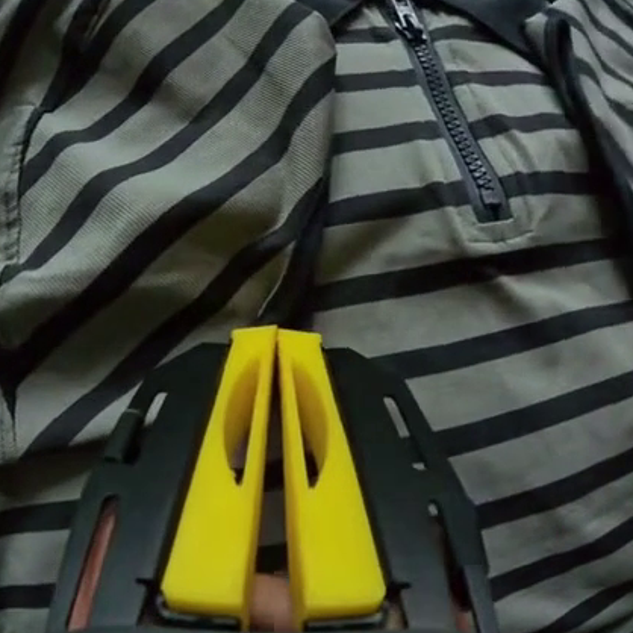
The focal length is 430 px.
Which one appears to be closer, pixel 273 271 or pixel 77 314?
pixel 77 314

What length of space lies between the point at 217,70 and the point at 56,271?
129 millimetres

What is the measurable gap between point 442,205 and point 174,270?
12.7 centimetres

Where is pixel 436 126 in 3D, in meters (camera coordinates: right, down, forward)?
(0.065, -0.102, 0.212)

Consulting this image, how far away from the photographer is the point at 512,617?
16.3 cm

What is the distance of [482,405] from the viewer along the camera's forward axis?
0.184 meters

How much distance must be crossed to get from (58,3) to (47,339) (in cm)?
18.2

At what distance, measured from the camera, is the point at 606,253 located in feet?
0.698

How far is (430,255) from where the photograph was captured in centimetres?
19.6

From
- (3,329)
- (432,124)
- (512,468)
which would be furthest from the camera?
(432,124)

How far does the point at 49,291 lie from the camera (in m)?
0.146

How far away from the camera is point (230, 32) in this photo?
19.6 cm

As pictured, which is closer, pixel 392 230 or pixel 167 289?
pixel 167 289

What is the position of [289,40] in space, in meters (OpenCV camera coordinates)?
(-0.011, -0.144, 0.196)

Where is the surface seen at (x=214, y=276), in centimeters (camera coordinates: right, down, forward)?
(-4.3, -1.8, 17.6)

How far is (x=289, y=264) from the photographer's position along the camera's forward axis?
0.184m

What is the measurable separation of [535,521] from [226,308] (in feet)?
0.579

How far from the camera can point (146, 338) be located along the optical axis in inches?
6.71

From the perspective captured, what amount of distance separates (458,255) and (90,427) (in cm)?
18.1

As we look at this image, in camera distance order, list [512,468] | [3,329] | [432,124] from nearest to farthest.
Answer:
1. [3,329]
2. [512,468]
3. [432,124]

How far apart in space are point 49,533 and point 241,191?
7.07 inches

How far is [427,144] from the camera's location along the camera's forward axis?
20.6 centimetres

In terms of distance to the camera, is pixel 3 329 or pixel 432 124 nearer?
pixel 3 329
